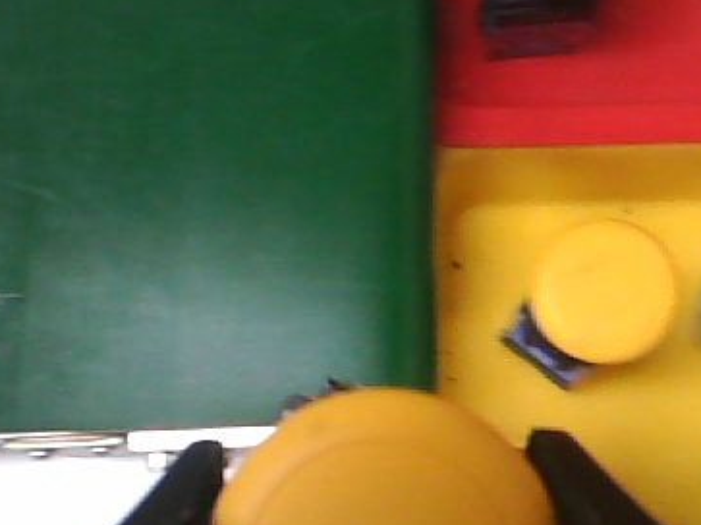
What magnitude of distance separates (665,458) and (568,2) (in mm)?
148

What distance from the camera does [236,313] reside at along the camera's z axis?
0.250 meters

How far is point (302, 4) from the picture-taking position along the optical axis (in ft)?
0.875

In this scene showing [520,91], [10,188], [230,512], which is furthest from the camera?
[520,91]

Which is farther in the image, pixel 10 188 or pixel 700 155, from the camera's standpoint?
pixel 700 155

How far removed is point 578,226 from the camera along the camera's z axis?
0.246 m

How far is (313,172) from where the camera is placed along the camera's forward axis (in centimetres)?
25.7

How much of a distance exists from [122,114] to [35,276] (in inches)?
1.96

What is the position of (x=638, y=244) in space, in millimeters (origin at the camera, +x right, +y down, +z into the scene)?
(74, -5, 243)

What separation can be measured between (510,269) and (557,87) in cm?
6.6

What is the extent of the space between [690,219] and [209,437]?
6.99 inches

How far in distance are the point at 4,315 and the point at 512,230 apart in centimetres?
16.2

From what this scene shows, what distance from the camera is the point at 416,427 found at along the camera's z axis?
0.315ft

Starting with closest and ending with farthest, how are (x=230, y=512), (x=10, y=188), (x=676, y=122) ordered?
(x=230, y=512) < (x=10, y=188) < (x=676, y=122)

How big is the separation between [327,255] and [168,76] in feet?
0.223

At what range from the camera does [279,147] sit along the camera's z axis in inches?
10.19

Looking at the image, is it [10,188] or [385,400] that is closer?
[385,400]

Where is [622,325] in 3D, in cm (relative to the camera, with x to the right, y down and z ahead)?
(6.9, 1.6, 24.0)

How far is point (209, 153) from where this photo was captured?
260mm

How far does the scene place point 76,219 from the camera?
0.845 feet

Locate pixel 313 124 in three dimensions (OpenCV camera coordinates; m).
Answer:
(-0.010, -0.038, 0.260)

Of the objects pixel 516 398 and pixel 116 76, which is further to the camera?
pixel 516 398

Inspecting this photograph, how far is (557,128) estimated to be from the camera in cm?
29.5
